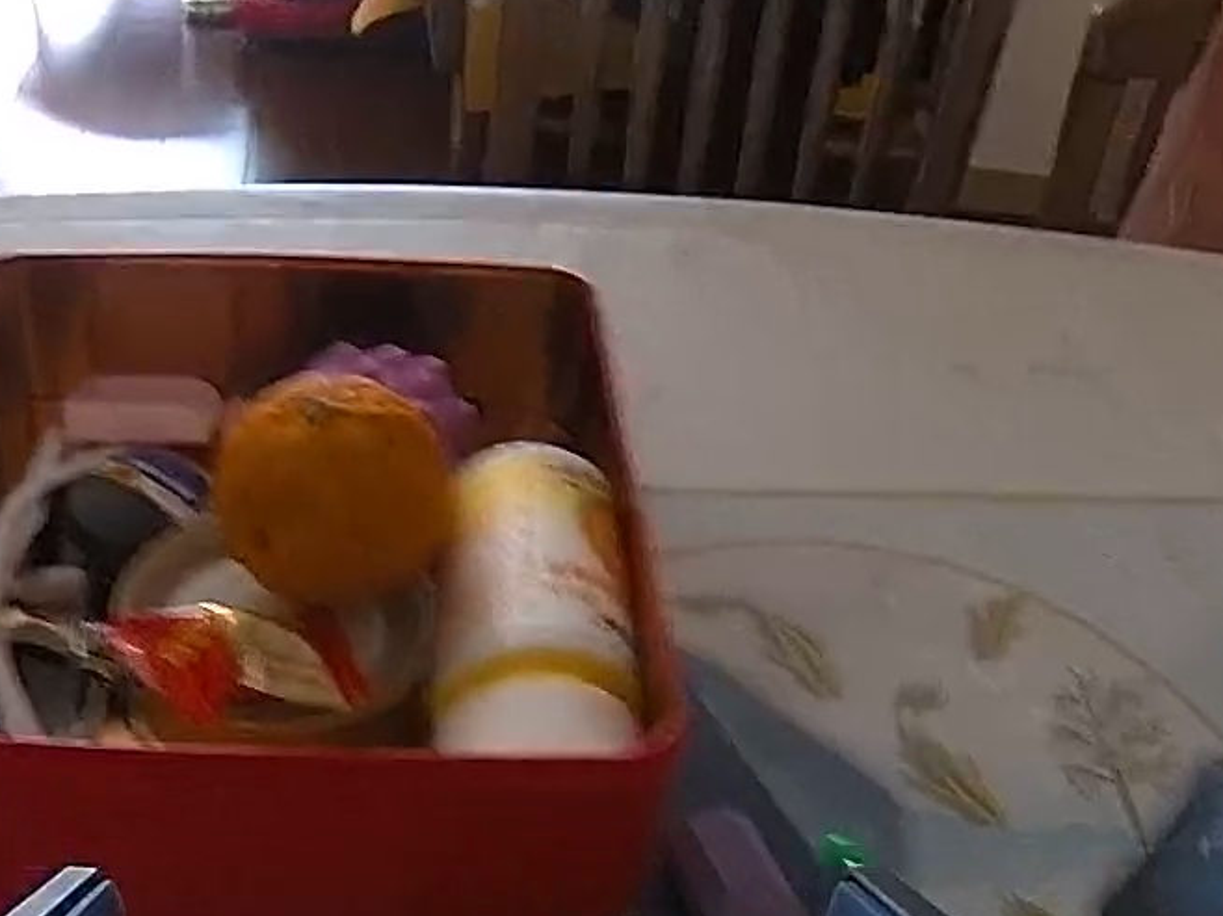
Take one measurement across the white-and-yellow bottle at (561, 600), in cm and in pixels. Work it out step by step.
True span ≈ 4.1 cm
Edges: (443, 600), (627, 600)
Span in pixels = 627 − 443 = 184 px
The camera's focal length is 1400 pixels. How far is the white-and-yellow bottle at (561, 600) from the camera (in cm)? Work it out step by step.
Depth = focal length × true span / span in pixels = 1400 × 4.1 / 184 = 31.2 cm
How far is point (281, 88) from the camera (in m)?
2.408
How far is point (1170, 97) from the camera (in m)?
0.927
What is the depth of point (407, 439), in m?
0.308
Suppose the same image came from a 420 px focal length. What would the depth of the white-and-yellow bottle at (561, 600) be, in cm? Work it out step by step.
Depth = focal length × true span / span in pixels = 420 × 4.1 / 184 = 9.4 cm
